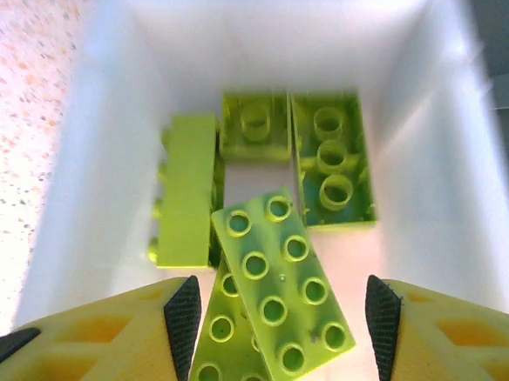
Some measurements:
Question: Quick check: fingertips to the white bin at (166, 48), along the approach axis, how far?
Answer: 11.7 centimeters

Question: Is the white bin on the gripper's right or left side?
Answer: left

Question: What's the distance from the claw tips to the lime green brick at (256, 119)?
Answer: 9.7 centimeters

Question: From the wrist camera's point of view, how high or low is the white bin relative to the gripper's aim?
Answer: up 5.0 centimeters

